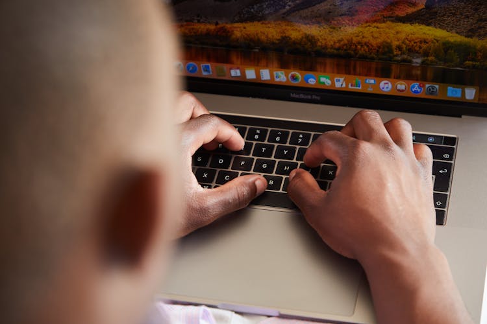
Where along the depth axis is the laptop keyboard at pixel column 289, row 153, counting from the camera? Estimated at 75.0 cm.
